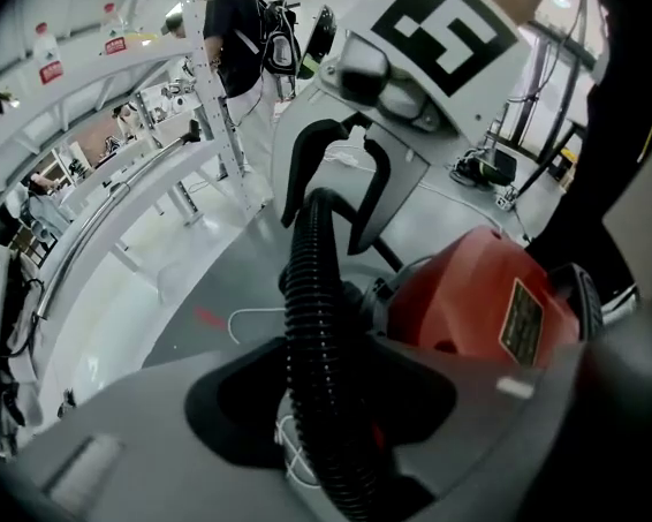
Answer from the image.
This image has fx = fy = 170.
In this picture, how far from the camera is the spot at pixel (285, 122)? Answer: 4.0 inches
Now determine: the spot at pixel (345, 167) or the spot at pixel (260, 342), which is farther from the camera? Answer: The spot at pixel (345, 167)
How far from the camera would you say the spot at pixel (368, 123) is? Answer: 3.8 inches
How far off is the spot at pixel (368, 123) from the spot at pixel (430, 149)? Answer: 1.8 inches
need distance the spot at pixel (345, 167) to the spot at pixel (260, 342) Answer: 44.5 inches
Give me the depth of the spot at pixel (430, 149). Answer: 3.6 inches
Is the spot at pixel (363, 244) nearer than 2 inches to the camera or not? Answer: No
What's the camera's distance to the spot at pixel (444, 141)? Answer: 3.4 inches
